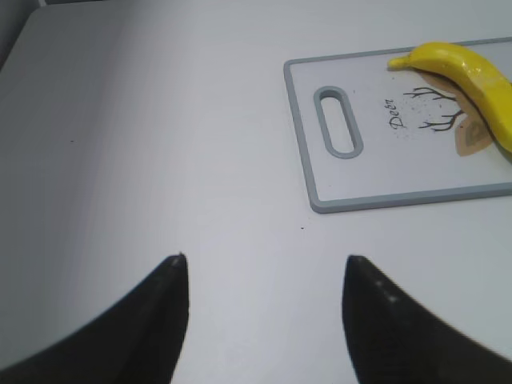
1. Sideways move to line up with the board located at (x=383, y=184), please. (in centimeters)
12.2 right
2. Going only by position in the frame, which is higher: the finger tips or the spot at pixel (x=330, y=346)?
the finger tips
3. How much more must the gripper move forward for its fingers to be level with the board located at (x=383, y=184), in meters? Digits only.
0.267
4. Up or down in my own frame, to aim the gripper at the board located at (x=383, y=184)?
down
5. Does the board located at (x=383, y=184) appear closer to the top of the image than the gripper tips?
yes
